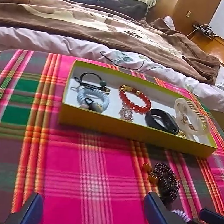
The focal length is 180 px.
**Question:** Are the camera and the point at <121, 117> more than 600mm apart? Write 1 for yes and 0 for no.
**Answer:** 0

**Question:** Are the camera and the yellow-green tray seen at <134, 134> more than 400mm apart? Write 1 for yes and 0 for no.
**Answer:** 0

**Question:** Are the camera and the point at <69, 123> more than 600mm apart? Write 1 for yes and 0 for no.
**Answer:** 0

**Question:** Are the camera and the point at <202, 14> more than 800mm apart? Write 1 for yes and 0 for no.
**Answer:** 1

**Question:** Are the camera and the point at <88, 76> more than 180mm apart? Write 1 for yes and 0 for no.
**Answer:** 1

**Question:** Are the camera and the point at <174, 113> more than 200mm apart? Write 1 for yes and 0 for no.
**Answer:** 1

